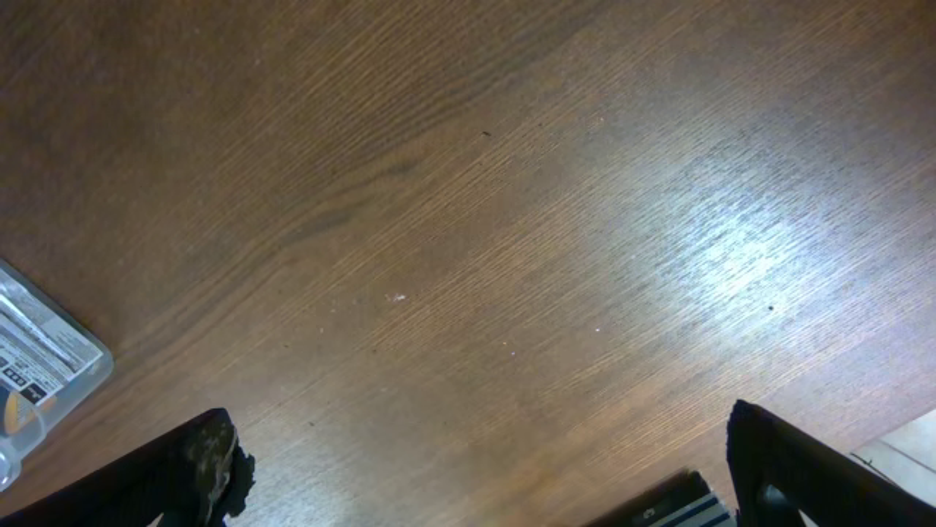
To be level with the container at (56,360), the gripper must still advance 0.156 m.
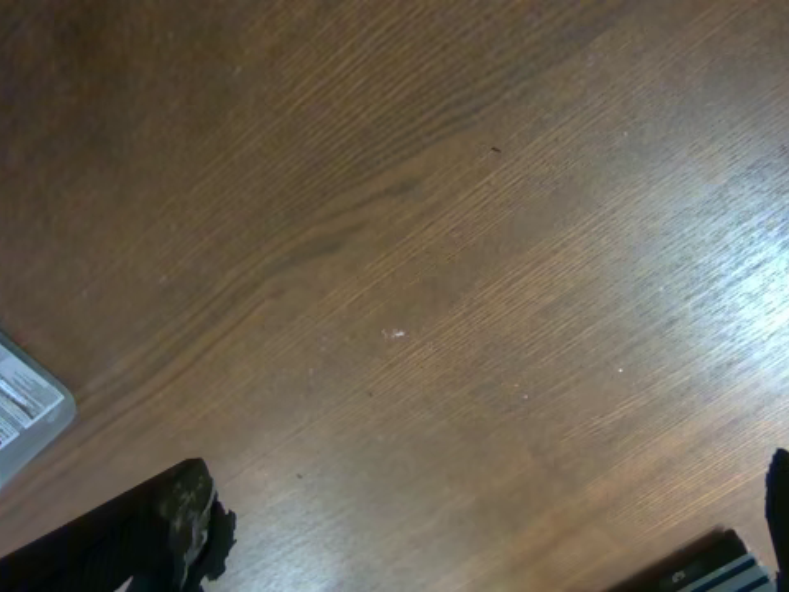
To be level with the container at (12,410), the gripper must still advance 0.154 m.
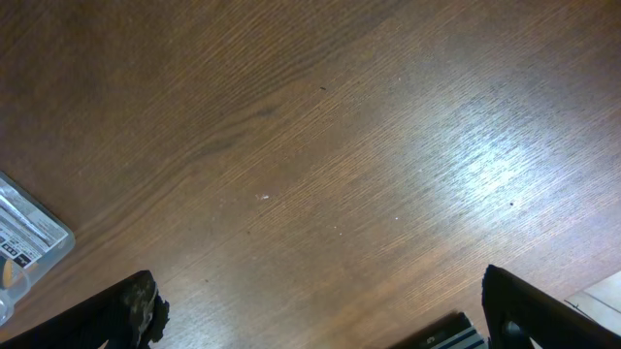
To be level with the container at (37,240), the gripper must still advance 0.155 m.
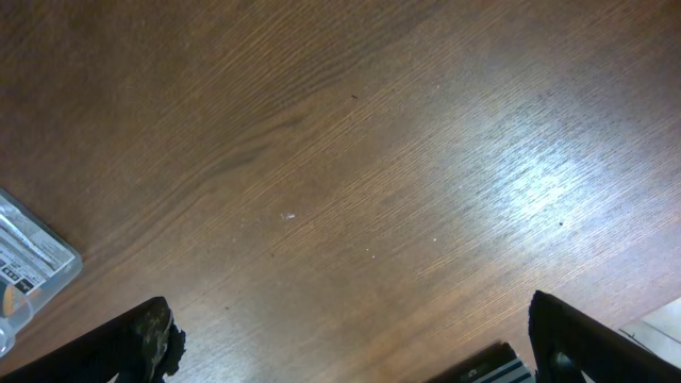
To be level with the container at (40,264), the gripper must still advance 0.155 m.
